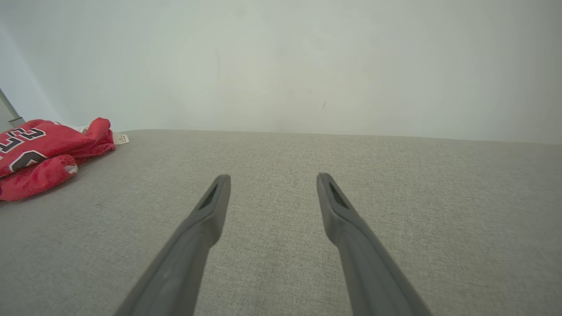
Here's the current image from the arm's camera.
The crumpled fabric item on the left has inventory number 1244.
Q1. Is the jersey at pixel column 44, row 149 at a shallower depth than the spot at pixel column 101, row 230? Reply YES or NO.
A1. NO

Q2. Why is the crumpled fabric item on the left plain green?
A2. It isn't green; it's red.

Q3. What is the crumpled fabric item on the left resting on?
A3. It is resting on the flat greyish-beige surface in front of the wall.

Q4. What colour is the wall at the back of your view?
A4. The wall is white.

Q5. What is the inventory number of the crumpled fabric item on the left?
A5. 1244

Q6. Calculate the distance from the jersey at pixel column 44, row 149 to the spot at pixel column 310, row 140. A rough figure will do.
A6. approx. 421 mm

